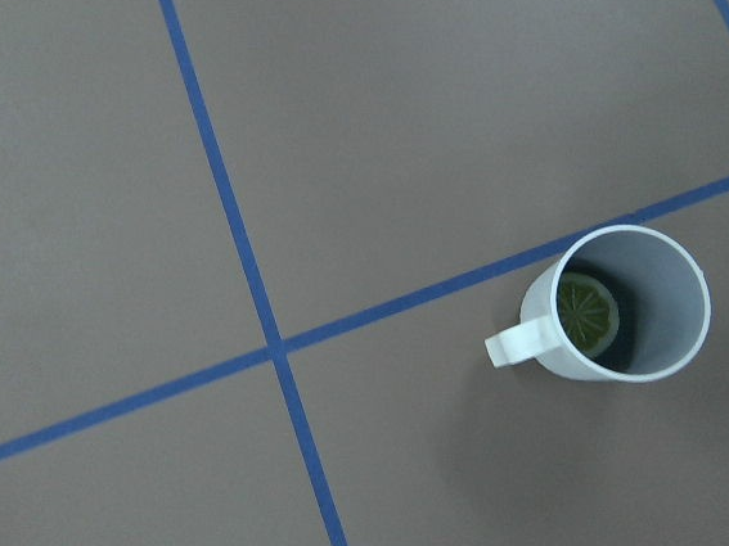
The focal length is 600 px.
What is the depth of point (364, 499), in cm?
39.2
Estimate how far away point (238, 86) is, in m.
0.454
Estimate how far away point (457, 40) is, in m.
0.457
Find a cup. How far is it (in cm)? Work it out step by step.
Location: (651, 276)
Endpoints: (595, 379), (603, 227)
Size in the image = √((603 − 595)² + (379 − 227)²) = 152 px
Physical size ≈ 8.3 cm
Depth = focal length × physical size / size in the image = 600 × 8.3 / 152 = 32.8 cm
